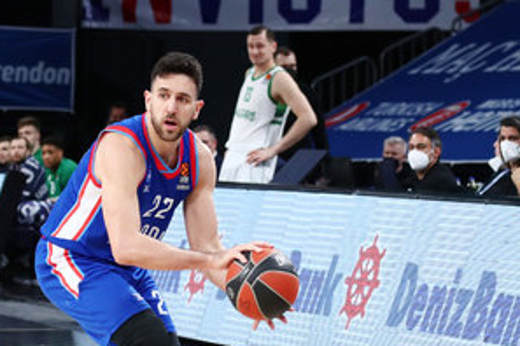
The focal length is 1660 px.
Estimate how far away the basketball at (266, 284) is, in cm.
618.0
